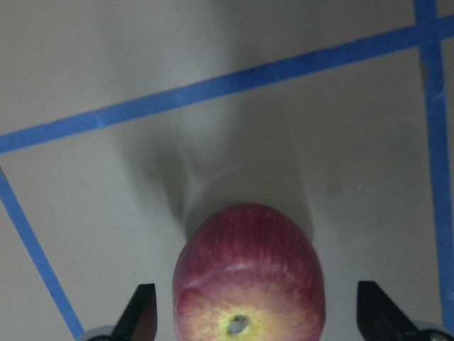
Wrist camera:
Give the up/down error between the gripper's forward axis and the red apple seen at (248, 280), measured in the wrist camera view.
Up: 0.5 inches
